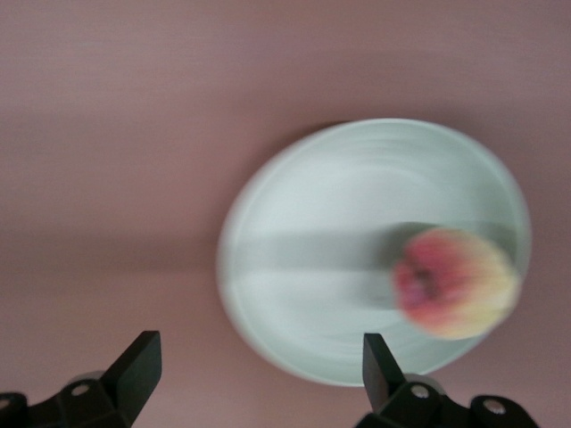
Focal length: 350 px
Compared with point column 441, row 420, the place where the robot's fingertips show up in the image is higher.
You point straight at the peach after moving 4.7in right and 0.4in up.
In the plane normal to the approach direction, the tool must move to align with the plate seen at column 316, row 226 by 1.3in right and 1.5in up.
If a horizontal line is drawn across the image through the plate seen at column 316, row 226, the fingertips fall below it.
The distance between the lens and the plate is 10.6in.
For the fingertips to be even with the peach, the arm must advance 2.3in.
